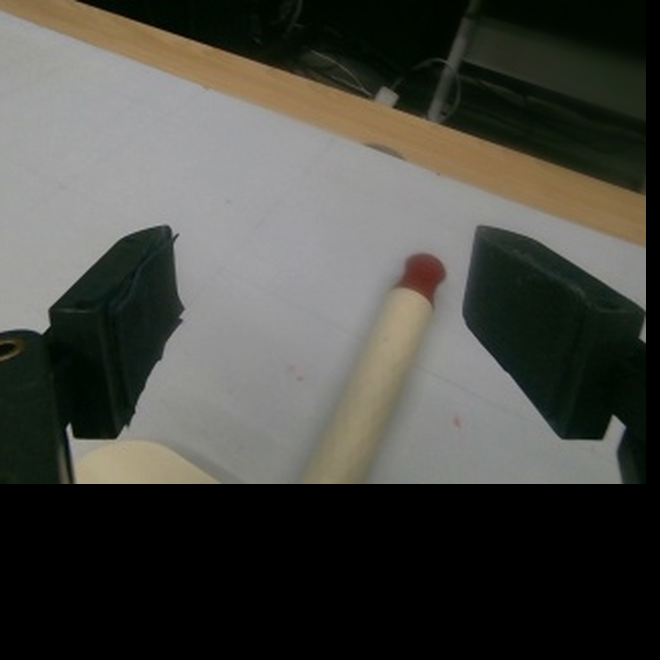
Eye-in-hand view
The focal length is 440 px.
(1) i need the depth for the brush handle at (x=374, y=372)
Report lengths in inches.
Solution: 7.3 inches
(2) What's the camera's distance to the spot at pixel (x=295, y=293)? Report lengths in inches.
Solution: 9.1 inches
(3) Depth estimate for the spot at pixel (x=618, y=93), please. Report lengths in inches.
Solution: 54.4 inches
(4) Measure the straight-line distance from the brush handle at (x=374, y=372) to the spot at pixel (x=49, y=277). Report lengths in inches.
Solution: 6.7 inches
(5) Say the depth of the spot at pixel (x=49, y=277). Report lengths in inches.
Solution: 8.5 inches
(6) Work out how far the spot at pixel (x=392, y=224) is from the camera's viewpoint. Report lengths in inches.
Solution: 10.9 inches
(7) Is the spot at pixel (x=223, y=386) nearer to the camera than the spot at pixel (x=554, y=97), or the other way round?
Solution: the spot at pixel (x=223, y=386)
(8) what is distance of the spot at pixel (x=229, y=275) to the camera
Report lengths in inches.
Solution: 9.2 inches
